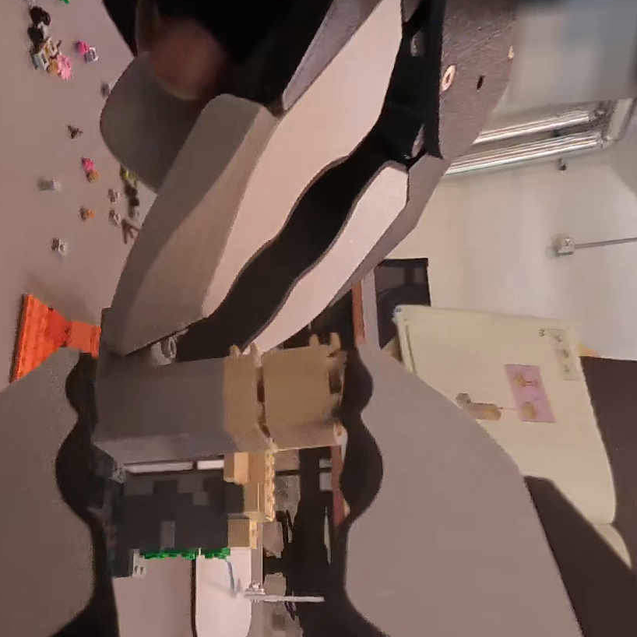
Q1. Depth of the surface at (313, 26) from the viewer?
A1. 12.4 centimeters

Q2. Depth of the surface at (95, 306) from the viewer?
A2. 37.2 centimeters

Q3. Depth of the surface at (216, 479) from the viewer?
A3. 35.6 centimeters

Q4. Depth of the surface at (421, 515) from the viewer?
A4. 8.5 centimeters

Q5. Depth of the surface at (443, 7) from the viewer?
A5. 15.3 centimeters

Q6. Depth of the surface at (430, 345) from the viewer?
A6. 59.1 centimeters

